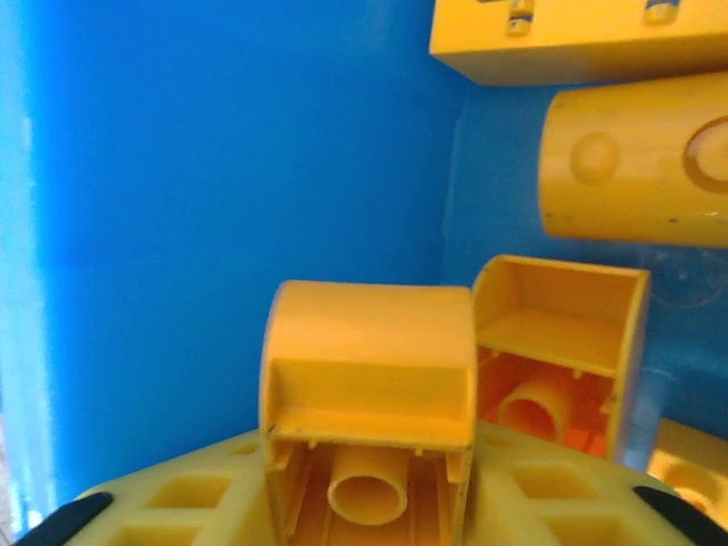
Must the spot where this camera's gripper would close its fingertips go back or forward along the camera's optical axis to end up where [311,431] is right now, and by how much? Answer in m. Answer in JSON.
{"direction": "back", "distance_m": 0.031}

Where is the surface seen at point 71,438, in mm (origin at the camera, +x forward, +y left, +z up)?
(64, 43, -24)

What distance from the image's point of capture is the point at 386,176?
0.111 m

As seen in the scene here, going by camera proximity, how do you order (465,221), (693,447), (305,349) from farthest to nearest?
(465,221), (693,447), (305,349)

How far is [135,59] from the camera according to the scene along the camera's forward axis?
61 mm

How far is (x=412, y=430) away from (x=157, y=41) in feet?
0.217

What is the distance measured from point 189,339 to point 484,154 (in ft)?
0.316

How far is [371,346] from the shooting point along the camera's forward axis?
0.062m

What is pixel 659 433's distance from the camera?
103 millimetres

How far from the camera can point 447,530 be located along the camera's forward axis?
2.87 inches

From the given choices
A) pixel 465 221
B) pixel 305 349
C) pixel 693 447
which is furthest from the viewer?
pixel 465 221

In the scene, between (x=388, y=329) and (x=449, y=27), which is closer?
(x=388, y=329)

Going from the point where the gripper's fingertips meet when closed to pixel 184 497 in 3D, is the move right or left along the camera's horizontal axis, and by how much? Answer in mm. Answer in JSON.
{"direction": "left", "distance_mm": 29}

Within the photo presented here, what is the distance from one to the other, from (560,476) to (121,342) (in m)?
0.071

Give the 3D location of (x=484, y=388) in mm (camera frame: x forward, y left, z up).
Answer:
(95, -25, -25)

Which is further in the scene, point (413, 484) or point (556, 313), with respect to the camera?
point (556, 313)

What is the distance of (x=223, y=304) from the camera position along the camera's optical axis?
0.262ft

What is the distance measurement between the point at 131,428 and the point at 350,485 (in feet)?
0.121

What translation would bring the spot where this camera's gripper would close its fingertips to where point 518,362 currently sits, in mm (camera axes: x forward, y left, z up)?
(2, -32, 16)

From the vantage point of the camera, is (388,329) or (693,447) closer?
(388,329)

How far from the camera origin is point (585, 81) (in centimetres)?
10.8

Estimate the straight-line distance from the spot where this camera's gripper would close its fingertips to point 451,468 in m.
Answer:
0.028

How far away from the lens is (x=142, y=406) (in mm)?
71

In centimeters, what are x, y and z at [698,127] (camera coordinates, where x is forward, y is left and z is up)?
(7.8, -5.9, 2.6)

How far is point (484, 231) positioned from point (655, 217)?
2.05 inches

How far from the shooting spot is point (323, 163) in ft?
0.306

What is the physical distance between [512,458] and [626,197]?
54 millimetres
